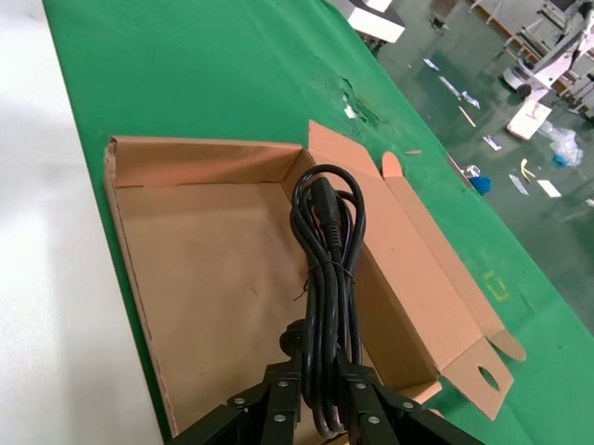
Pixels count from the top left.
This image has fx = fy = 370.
Q: depth of the box floor @ x=204, y=269
No need to be exact.
A: 0.28 meters
Q: depth of the surface at x=225, y=49
No need to be exact.
A: 0.49 meters
Q: depth of the surface at x=231, y=72
No need to be exact.
A: 0.46 meters
